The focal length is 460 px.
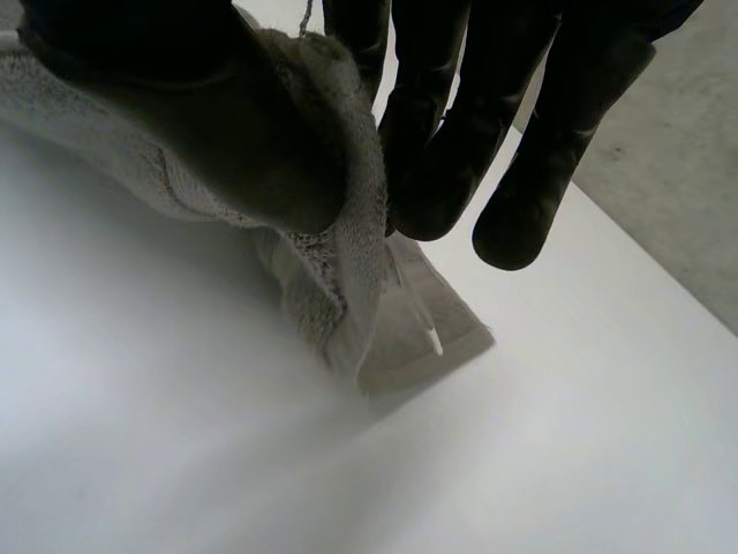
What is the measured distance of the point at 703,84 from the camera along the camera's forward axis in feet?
1.876

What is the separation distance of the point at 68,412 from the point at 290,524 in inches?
5.34

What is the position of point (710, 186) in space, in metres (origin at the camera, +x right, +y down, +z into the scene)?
(0.456, -0.114, 0.592)

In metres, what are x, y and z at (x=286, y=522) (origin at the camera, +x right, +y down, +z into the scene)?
(-0.044, 0.140, 0.253)

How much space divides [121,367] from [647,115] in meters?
0.700

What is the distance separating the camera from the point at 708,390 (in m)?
0.502

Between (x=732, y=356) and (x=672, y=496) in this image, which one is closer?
(x=672, y=496)

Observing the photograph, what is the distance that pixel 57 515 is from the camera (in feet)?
0.714

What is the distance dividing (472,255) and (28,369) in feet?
1.256

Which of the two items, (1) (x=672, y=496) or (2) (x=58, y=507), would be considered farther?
(1) (x=672, y=496)

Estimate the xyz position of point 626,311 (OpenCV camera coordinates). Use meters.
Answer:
(0.311, 0.045, 0.537)

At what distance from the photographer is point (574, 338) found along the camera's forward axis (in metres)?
0.459

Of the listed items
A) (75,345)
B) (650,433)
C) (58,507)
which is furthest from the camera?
(650,433)

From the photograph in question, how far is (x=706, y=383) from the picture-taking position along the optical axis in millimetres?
508

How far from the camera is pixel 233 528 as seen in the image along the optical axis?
241mm

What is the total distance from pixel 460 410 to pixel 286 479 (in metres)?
0.143

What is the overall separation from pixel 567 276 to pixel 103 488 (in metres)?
0.489

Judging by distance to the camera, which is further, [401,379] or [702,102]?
[702,102]

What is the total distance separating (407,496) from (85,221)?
0.288m

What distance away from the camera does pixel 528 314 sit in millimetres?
452

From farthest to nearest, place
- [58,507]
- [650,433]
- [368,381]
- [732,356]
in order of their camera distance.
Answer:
[732,356] > [650,433] > [368,381] > [58,507]

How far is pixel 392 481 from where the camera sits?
0.289m

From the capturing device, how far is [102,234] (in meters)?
0.317
